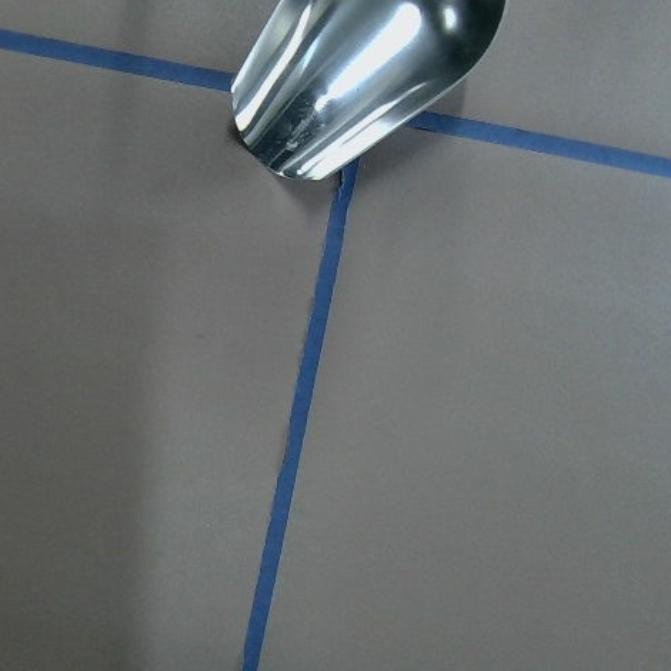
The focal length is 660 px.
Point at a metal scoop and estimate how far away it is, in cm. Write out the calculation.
Location: (346, 60)
Opposite edges: (233, 82), (456, 82)
Apparent size = 456 - 233 = 223 px
Actual size: about 11.2 cm
Depth = focal length * actual size / apparent size = 660 * 11.2 / 223 = 33.1 cm
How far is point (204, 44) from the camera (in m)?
0.357
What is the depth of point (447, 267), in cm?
36.6
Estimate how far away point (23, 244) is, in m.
0.363
